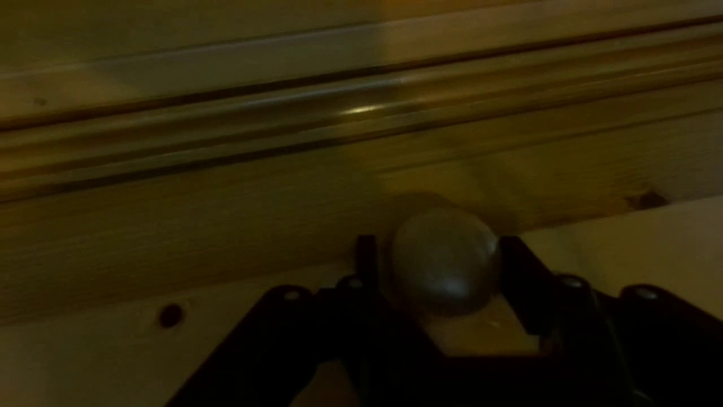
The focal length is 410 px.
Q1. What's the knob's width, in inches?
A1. ~1.7 inches

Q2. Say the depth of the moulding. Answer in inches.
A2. ~8.0 inches

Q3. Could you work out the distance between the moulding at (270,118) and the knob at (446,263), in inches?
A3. ~4.4 inches

